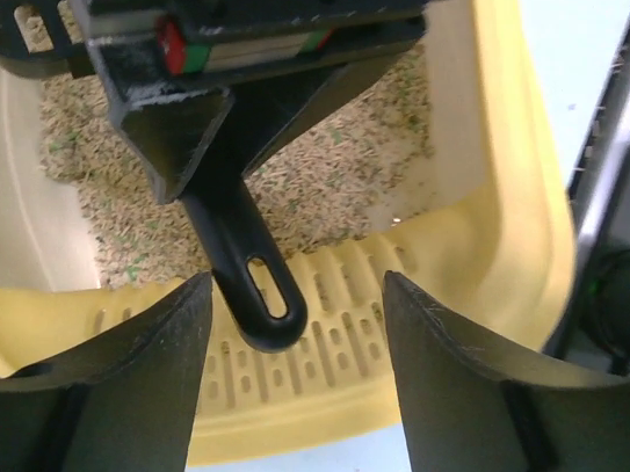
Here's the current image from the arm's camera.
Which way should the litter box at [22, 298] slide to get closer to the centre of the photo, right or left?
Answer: Right
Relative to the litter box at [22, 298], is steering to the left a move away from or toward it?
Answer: Toward
